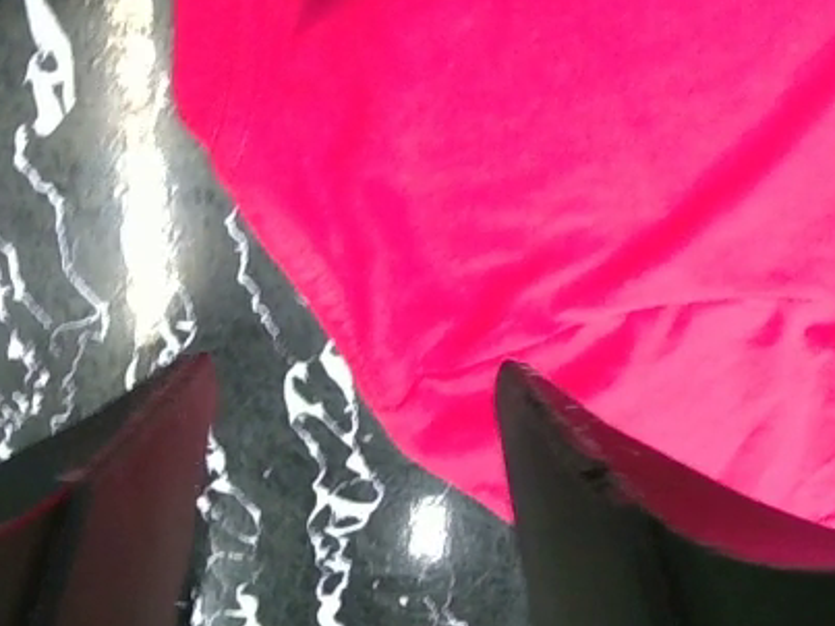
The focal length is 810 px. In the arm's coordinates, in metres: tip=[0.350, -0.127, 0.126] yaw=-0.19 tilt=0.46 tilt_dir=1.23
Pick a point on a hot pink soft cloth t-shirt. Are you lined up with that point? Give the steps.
Hot pink soft cloth t-shirt: at (601, 75)
Spot straight below the gripper: (330, 192)
Gap right in the image ≈ 0.081 m
Gap up in the image ≈ 0.036 m
Image right, in the arm's axes = (cos(yaw), sin(yaw)) = (cos(-0.19), sin(-0.19)) = (0.982, -0.189)
Image up, in the arm's axes = (-sin(yaw), cos(yaw)) = (0.189, 0.982)
Move = gap right × image right + gap up × image up = 0.081 × (0.982, -0.189) + 0.036 × (0.189, 0.982) = (0.086, 0.020) m
Target = tip + move = (0.350, -0.127) + (0.086, 0.020) = (0.436, -0.107) m
Length of the move = √(0.086² + 0.020²) = 0.088 m
Lined up (within 0.02 m)? 0.088 ≥ 0.02, so no
